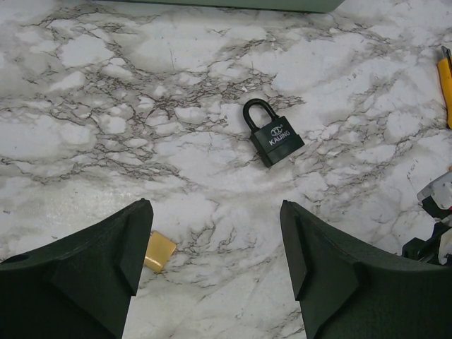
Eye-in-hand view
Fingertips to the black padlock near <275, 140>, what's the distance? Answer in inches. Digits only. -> 8.5
